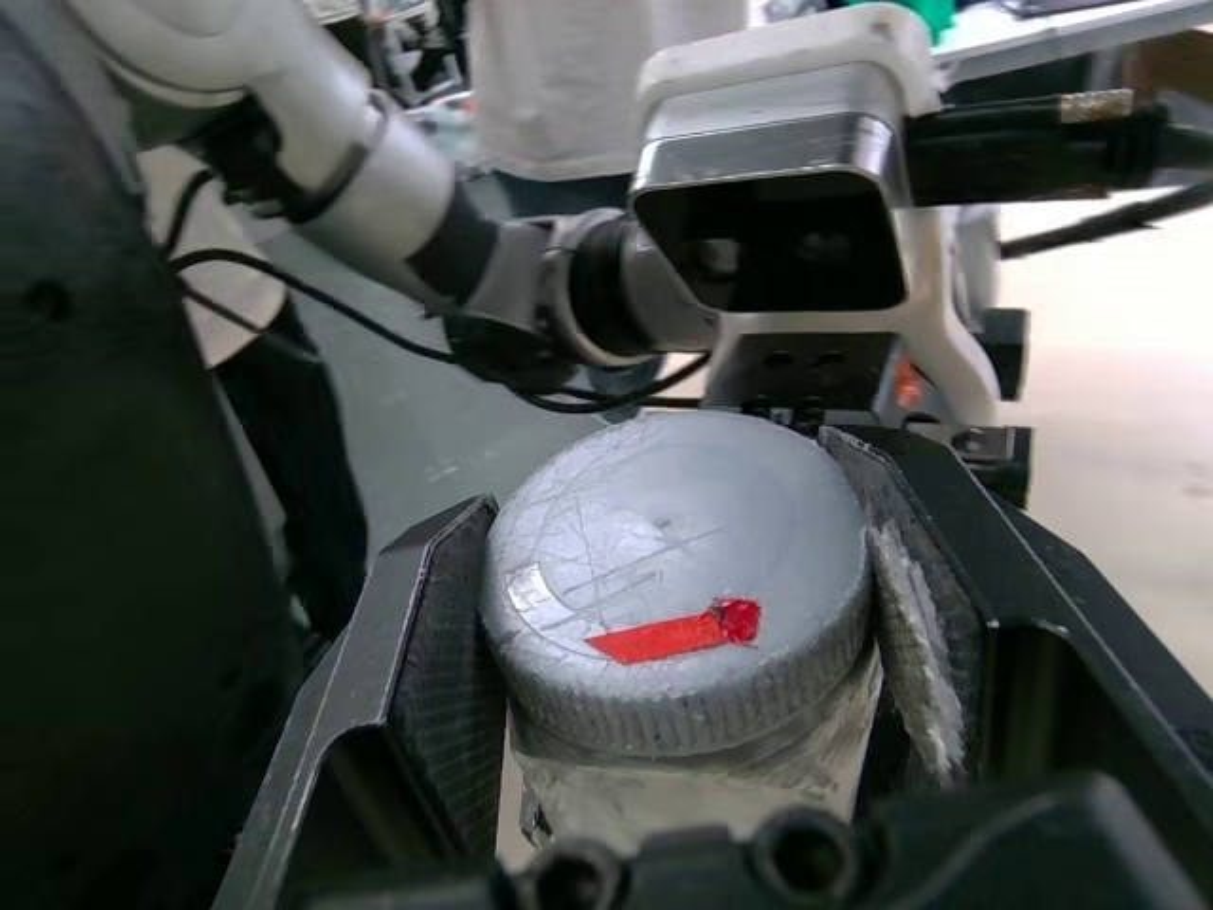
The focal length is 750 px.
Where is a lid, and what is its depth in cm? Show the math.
Location: (675, 520)
Opposite edges: (486, 583), (869, 583)
Apparent size = 869 − 486 = 383 px
Actual size ≈ 4.2 cm
Depth = focal length × actual size / apparent size = 750 × 4.2 / 383 = 8.2 cm
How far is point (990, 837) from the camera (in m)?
0.053
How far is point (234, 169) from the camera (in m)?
0.262
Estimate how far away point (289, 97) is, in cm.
24.8
